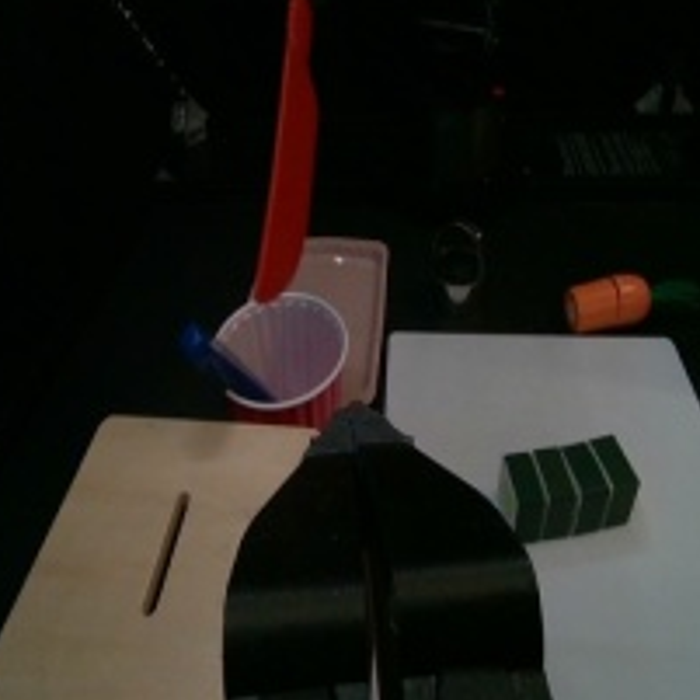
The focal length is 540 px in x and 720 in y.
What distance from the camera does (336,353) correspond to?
394mm

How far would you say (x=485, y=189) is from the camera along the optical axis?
24.38 inches

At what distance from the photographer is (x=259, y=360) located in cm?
43.7

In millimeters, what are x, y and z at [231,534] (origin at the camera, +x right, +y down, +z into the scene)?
(-60, 70, 270)

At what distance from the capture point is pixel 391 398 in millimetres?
457

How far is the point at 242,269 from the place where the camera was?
0.608 m

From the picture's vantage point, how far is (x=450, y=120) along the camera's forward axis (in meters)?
0.571

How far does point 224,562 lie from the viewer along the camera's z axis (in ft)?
0.856

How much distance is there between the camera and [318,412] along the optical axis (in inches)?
14.83

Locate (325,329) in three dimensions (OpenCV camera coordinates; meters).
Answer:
(-0.019, -0.012, 0.411)

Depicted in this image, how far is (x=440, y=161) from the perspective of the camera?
0.599m
